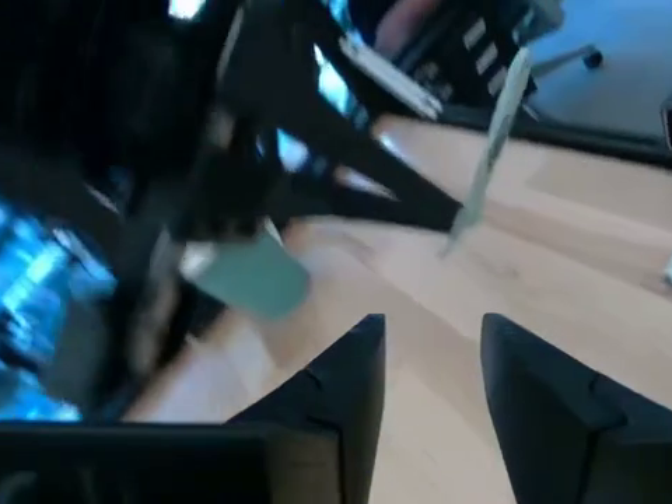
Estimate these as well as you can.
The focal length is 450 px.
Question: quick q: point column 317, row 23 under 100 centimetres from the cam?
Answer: Yes

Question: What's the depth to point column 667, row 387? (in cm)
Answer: 23.9 centimetres

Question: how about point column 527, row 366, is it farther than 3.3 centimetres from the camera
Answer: Yes

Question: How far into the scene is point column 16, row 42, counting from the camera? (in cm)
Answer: 9.9 centimetres

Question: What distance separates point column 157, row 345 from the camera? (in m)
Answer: 0.154 metres

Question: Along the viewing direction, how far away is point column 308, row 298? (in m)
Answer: 0.514 metres

